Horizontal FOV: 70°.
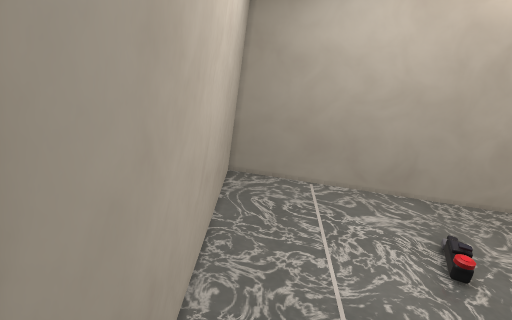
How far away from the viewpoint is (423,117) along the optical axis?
3192 millimetres

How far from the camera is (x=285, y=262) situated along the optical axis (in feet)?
7.14

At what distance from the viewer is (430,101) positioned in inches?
123.78

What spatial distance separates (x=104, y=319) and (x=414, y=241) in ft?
8.02

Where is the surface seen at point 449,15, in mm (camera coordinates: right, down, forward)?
(1545, -1154, 2915)

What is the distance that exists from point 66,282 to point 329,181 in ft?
10.05

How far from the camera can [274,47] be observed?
10.041ft

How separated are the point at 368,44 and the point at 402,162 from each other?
3.630ft

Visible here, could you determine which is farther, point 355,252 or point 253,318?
point 355,252

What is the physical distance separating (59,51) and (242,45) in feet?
8.63

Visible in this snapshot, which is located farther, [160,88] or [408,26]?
[408,26]

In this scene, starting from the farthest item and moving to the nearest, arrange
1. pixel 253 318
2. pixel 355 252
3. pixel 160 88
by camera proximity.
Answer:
pixel 355 252 → pixel 253 318 → pixel 160 88

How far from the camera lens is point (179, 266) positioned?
4.915ft

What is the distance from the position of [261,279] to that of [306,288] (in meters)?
0.25

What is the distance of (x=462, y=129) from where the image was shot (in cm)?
321.0

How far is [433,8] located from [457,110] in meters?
0.88

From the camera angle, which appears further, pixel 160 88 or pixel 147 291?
pixel 147 291

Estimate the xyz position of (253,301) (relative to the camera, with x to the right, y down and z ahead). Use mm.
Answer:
(-13, 708, 1826)

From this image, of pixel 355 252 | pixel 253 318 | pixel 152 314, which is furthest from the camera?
pixel 355 252

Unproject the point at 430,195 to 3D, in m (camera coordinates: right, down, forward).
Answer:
(1.639, 0.333, 3.429)

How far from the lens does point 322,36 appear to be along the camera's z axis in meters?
3.01

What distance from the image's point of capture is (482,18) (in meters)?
2.91

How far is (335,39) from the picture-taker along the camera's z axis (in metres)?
3.02
